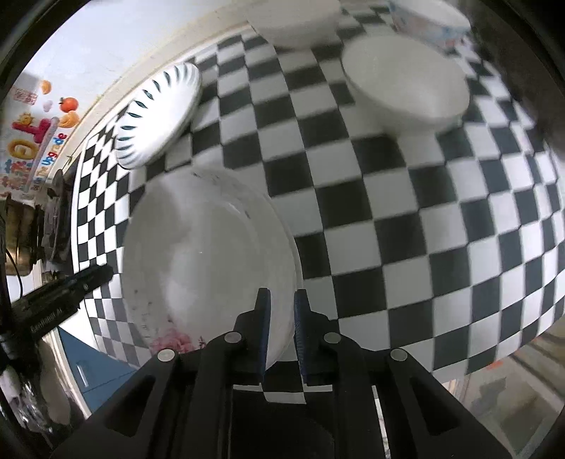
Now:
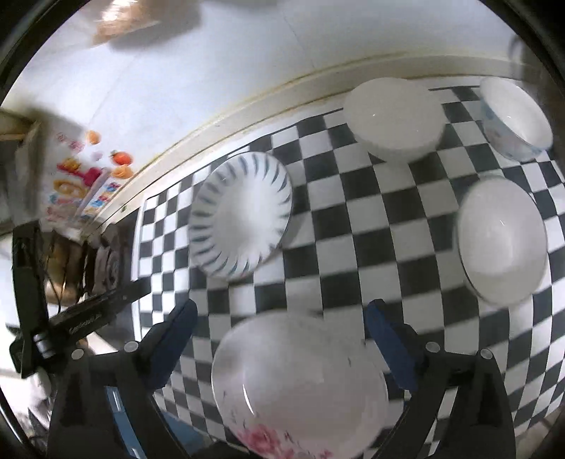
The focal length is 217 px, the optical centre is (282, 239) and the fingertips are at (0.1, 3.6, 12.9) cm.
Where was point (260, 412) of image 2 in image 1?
[174, 317]
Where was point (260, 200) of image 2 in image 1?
[178, 99]
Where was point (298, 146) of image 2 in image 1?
[215, 56]
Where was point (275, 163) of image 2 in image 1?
[191, 67]
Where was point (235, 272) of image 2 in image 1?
[149, 155]
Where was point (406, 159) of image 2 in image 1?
[306, 41]
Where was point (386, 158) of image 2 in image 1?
[284, 40]
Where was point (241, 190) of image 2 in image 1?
[163, 98]
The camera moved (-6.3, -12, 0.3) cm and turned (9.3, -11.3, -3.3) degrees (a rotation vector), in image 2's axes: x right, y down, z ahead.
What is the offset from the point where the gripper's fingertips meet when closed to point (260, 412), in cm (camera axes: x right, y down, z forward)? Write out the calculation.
Same point in image 1: (174, 317)
Lens distortion: too large to triangulate
Estimated depth ≈ 23.5 cm
Right of the camera ≈ -3.2 cm
Down from the camera ≈ 24.6 cm
Offset = (right, down, depth) - fingertips = (-3.2, 24.6, 23.5) - (0.1, 3.6, 12.9) = (-3.3, 21.0, 10.6) cm
Between the fingers? no
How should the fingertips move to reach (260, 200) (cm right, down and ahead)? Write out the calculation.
Same point in image 1: (178, 99)
Lens distortion: too large to triangulate
Estimated depth ≈ 30.7 cm
Right of the camera ≈ -3.2 cm
Down from the camera ≈ -5.7 cm
Offset = (right, down, depth) - fingertips = (-3.2, -5.7, 30.7) - (0.1, 3.6, 12.9) = (-3.3, -9.3, 17.8) cm
Between the fingers? no
